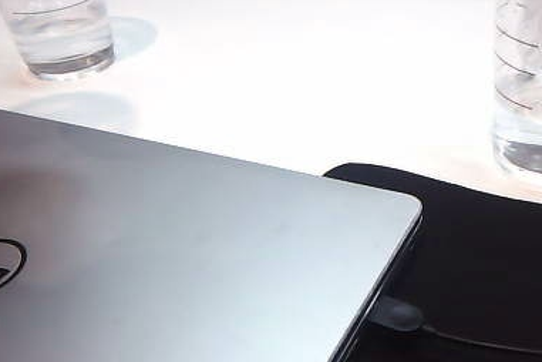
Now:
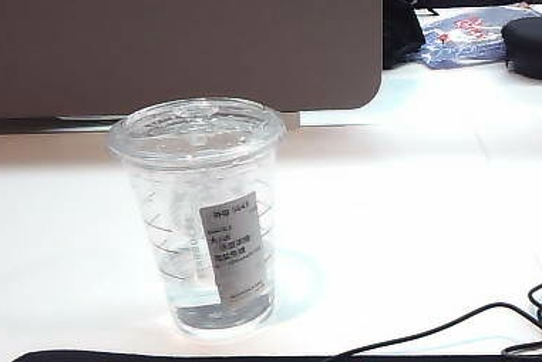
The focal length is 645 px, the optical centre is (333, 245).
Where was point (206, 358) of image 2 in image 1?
[539, 204]
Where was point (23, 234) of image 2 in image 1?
[326, 44]
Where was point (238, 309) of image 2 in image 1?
out of view
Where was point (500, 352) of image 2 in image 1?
out of view
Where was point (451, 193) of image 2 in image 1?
out of view
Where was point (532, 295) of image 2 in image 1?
out of view
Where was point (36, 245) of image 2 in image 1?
[340, 57]
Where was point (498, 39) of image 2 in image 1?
out of view
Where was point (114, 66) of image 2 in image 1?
out of view
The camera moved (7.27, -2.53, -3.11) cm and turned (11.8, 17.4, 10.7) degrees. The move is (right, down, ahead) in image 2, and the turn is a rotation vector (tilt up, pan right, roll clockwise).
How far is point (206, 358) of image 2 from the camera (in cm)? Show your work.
Same point in image 1: (539, 204)
Lens distortion: small
Corrected for the turn = (539, 204) rotated by (-11.8, -17.4, -10.7) degrees = (339, 318)
Disparity in x = 339 − 206 = 133 px
Pixels from centre = 339 − 333 = 6 px
Depth = (focal length × move right − pixels from centre × move ahead) / disparity = (645 × 7.27 − 6 × (-3.11)) / 133 = (4689.15 − (-18.66)) / 133 = 4707.81 / 133 = 35.4 cm
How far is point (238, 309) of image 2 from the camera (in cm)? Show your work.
Same point in image 1: out of view, so can't triangulate
Depth ≈ 37.9 cm
